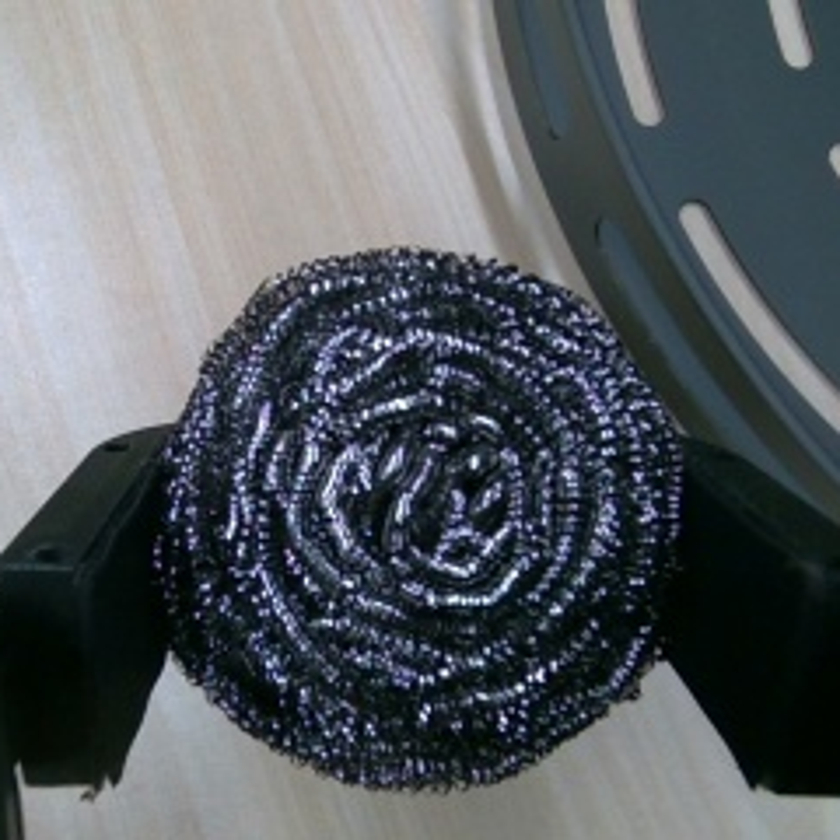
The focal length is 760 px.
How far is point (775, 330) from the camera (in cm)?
18.3
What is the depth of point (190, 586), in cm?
8.2
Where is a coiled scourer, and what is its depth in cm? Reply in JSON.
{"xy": [421, 463], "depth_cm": 7.9}
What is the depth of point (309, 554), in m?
0.08
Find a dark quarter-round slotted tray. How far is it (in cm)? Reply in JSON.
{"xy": [803, 155], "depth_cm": 18.5}
